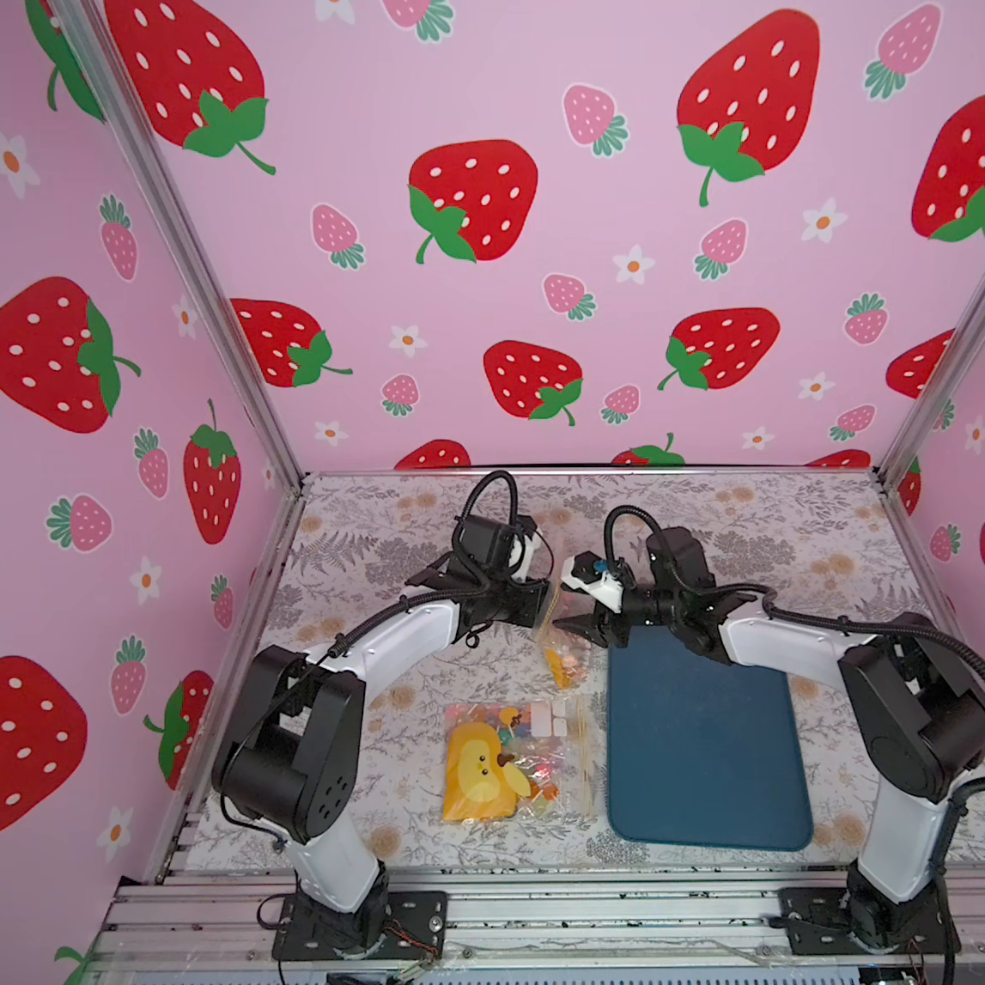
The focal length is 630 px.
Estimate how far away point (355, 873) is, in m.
0.624
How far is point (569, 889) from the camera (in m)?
0.784
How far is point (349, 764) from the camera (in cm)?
49.6
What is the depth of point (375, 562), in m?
1.115
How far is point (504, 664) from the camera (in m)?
0.986
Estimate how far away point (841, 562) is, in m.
1.116
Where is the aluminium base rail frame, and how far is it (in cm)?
(742, 927), 76.5 cm
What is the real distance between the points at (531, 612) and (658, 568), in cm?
18.3
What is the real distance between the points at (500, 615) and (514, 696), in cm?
20.9
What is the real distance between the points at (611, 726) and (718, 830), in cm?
19.4
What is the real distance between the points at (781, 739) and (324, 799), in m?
0.659
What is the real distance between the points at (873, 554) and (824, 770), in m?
0.430
